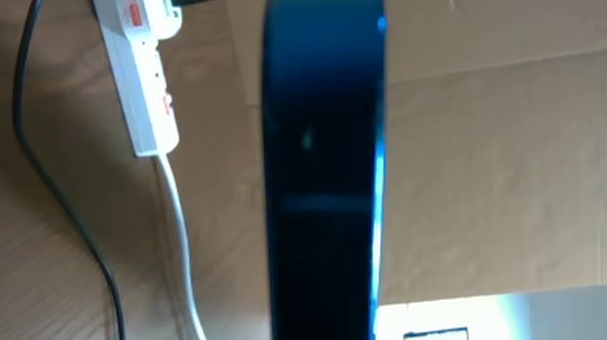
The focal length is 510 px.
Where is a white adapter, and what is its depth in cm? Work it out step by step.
Position in the image: (138, 17)
Opposite edges: (107, 47), (178, 27)
Apparent size = √((178 − 107)² + (47 − 27)²) = 74 px
True size ≈ 6.3 cm
Depth = focal length × true size / apparent size = 510 × 6.3 / 74 = 43.4 cm
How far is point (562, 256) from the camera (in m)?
0.890
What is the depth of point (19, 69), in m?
0.322
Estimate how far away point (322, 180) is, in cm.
5.1
